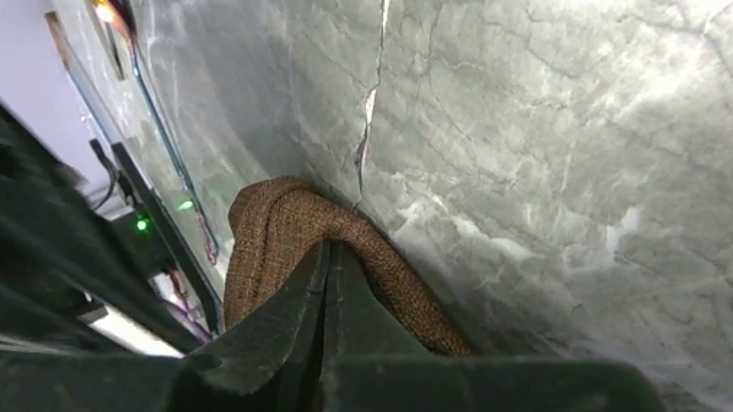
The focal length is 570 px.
How far ahead, along the approach direction, is the brown cloth @ (277, 218) from the gripper fingers? ~11 millimeters.
In this wrist-cam shot, is the brown cloth @ (277, 218) on the left or the right side of the fingers? Left.
